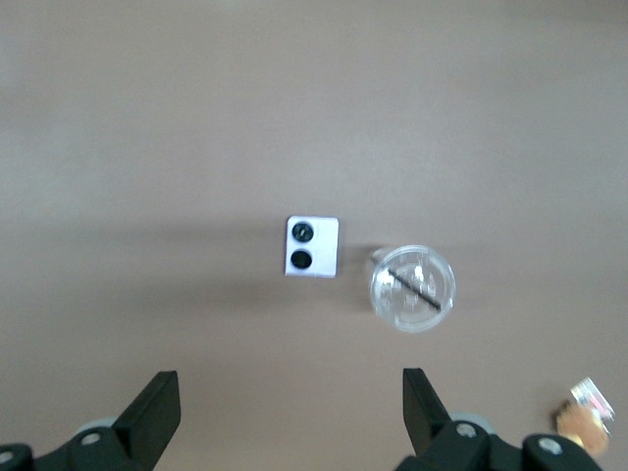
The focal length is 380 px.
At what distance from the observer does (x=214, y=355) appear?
0.58 meters

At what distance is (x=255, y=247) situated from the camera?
0.56 m

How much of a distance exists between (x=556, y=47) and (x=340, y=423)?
651mm

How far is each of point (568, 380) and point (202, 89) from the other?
71.8 centimetres

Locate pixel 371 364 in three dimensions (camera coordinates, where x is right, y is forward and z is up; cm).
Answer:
(8.5, 58.8, -19.8)

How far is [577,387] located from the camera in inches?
23.73

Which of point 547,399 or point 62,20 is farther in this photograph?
point 547,399

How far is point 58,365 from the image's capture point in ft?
1.87

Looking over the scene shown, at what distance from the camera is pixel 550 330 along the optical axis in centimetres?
59.2

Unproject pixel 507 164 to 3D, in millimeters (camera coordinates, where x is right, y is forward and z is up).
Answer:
(285, 563, 108)

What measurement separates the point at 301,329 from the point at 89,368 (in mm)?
328

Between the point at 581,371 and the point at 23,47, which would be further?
the point at 581,371

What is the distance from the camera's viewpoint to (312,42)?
1.759 feet

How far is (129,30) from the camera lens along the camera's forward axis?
52.6cm

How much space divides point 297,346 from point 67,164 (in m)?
0.43

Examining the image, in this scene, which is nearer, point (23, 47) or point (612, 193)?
point (23, 47)

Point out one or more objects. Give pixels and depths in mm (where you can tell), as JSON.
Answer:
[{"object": "phone", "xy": [311, 248], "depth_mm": 562}, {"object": "table", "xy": [148, 119], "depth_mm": 539}, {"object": "clear glass", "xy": [413, 287]}]

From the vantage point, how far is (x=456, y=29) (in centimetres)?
54.0
